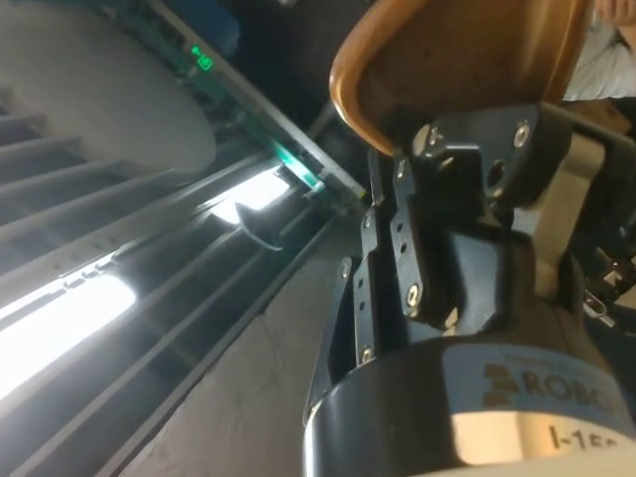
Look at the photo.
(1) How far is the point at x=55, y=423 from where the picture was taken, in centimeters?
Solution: 218.3 centimeters.
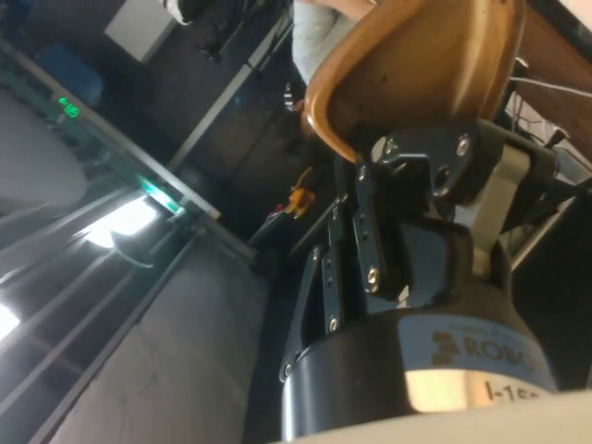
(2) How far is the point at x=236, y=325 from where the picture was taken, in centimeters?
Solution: 396.4 centimeters.
